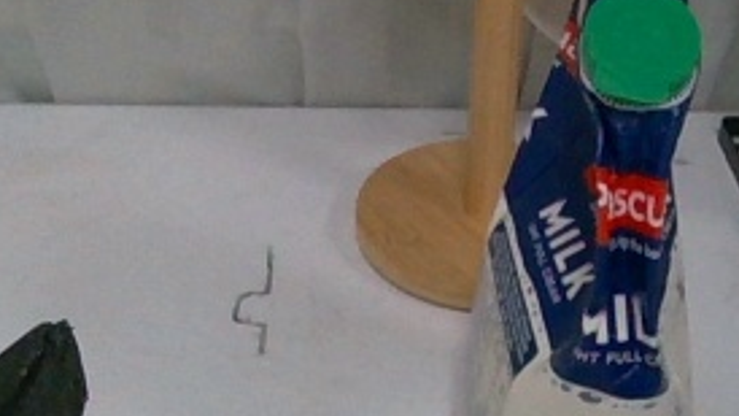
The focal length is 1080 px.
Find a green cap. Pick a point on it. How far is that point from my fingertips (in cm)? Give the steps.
Where the fingertips would meet: pixel (496, 336), depth ≈ 10.2 cm
Green cap: pixel (637, 31), depth ≈ 25.5 cm
Forward = object depth - fingertip depth = 25.5 - 10.2 = 15.3 cm
Right of the fingertips ≈ 4.7 cm
Down from the fingertips ≈ -4.0 cm
Distance = sqrt(forward^2 + right^2 + down^2) = sqrt(15.3^2 + 4.7^2 + (-4.0)^2) = 16.5 cm
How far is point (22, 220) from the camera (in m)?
0.54
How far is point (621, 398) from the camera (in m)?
0.27
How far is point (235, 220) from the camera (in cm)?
54.2
